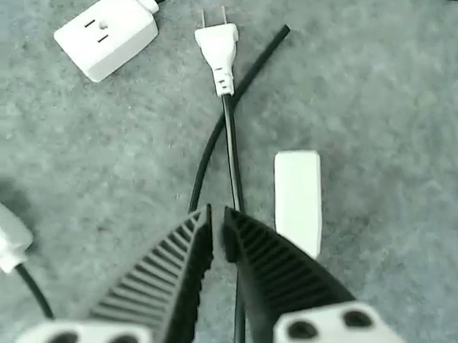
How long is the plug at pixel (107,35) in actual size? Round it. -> 6cm
